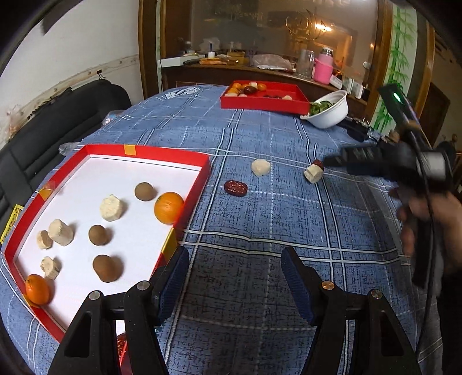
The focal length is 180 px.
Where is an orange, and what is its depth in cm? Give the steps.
Pixel: (169, 204)
Endpoints: (160, 221), (175, 192)
Span in pixels = sqrt((175 - 160)^2 + (221 - 192)^2) = 33 px
Actual span: about 3.2 cm
Distance from the camera = focal length * actual span / span in pixels = 180 * 3.2 / 33 = 17.5 cm
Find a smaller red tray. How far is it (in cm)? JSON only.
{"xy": [299, 106], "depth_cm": 38.1}
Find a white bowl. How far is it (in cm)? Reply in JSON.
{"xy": [329, 117], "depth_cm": 32.6}
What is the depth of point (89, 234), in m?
0.135
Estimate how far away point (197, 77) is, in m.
0.795
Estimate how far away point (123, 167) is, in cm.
23.5
